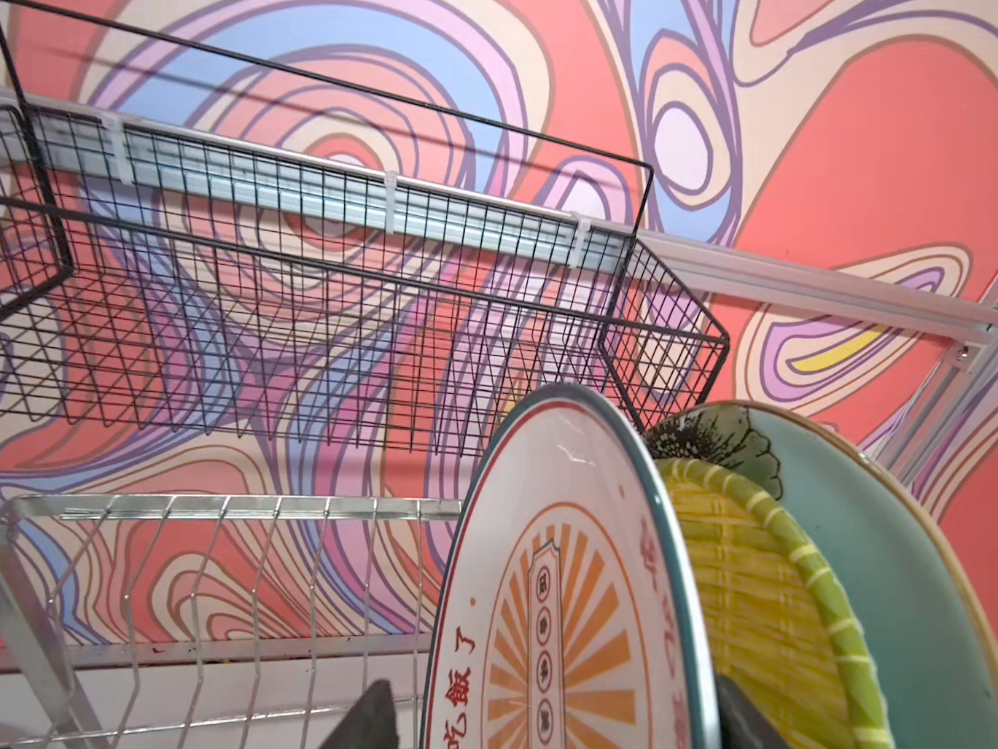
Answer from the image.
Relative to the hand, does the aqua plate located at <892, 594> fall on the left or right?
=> right
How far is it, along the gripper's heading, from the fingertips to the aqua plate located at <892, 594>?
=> 32 mm
